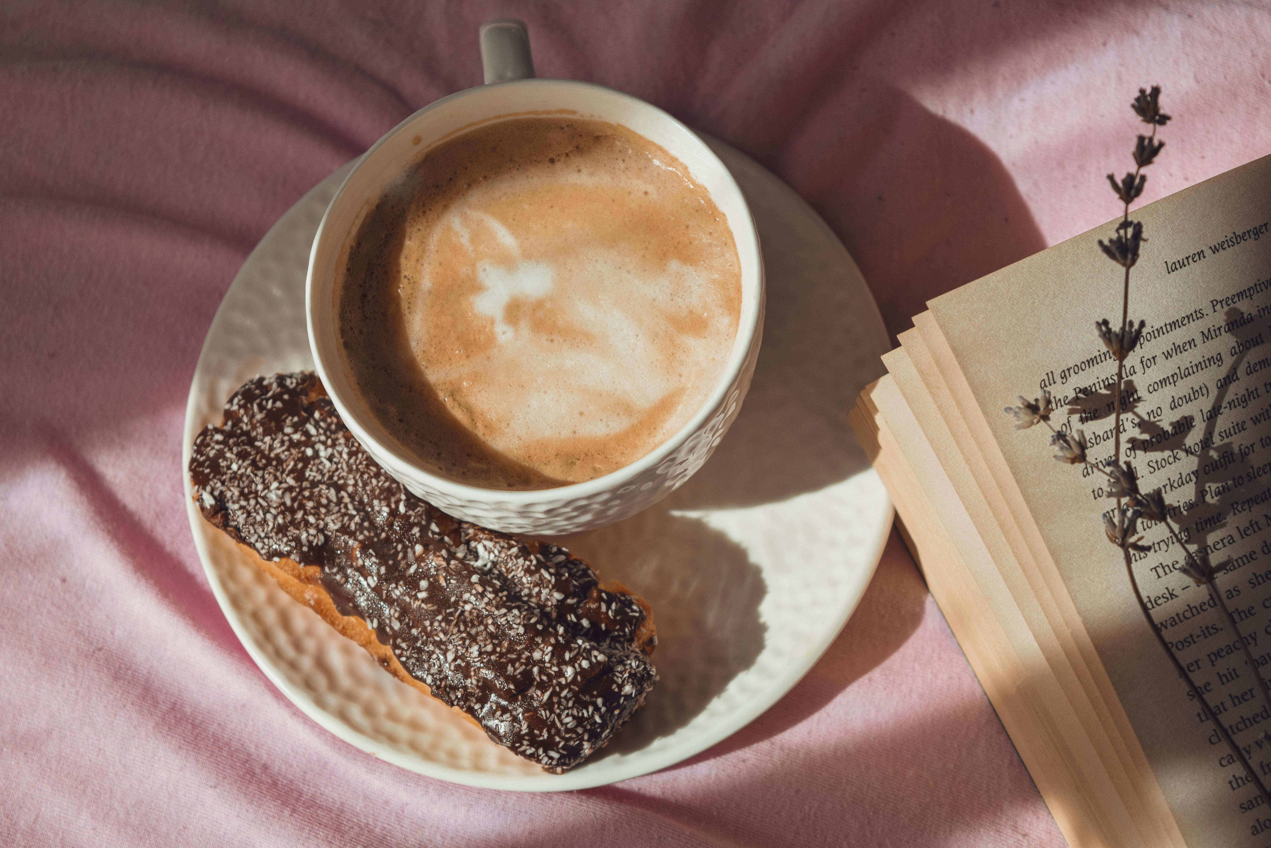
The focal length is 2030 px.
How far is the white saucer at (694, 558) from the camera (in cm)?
45.7
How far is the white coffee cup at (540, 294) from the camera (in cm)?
42.9
